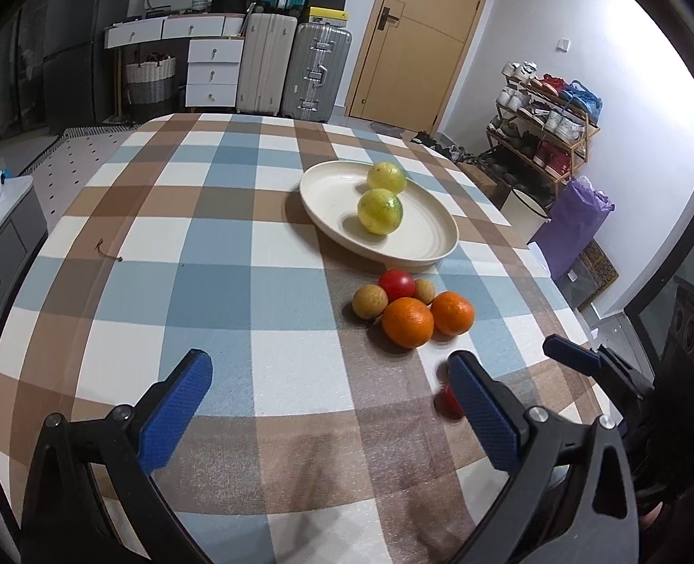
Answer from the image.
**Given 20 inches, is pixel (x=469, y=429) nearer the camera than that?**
Yes

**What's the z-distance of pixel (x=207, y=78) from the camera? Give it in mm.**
1278 millimetres, roughly.

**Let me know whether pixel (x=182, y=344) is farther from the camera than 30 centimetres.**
No

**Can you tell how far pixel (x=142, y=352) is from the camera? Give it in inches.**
It's 6.2 inches away.

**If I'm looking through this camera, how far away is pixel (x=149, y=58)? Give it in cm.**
Close to 108.9 centimetres.

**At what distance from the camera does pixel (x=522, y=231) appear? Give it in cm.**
Close to 120.9 centimetres.

